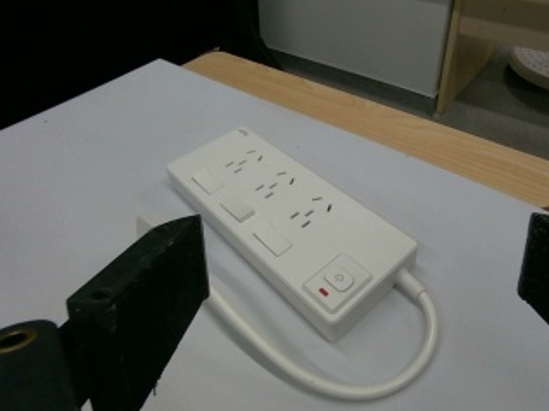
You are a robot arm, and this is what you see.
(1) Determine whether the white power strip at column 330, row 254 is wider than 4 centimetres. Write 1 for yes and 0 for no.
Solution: 1
